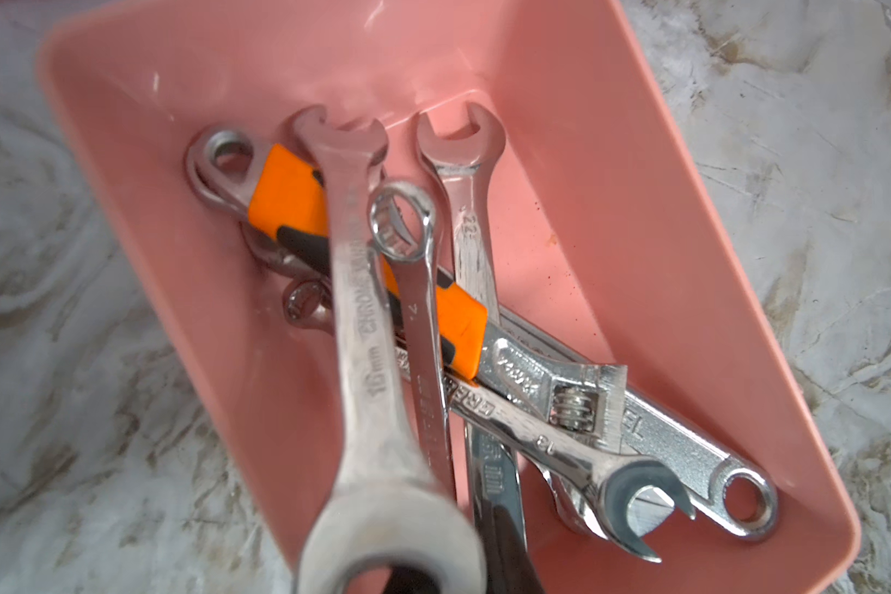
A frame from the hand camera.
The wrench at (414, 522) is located 35 millimetres from the end effector's fingertips.
